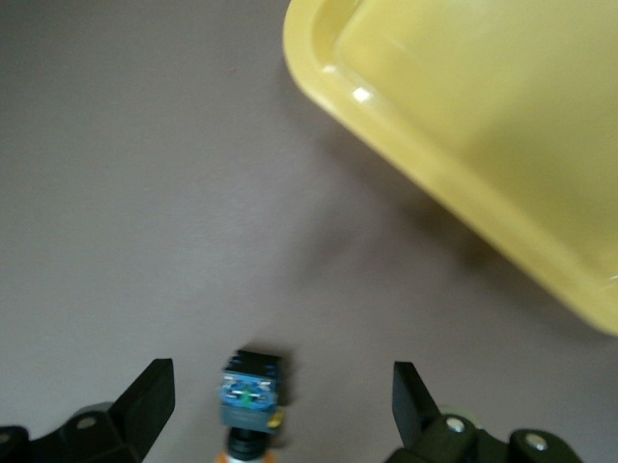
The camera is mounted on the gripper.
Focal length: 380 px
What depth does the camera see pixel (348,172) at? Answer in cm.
approximately 22.8 cm
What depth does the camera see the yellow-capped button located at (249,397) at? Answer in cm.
approximately 24.7 cm
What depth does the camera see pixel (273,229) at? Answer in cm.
approximately 24.2 cm
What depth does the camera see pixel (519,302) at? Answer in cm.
approximately 22.9 cm
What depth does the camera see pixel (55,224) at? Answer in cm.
approximately 26.3 cm
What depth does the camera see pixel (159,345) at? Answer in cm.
approximately 27.0 cm
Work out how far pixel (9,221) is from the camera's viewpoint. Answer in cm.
approximately 26.8 cm
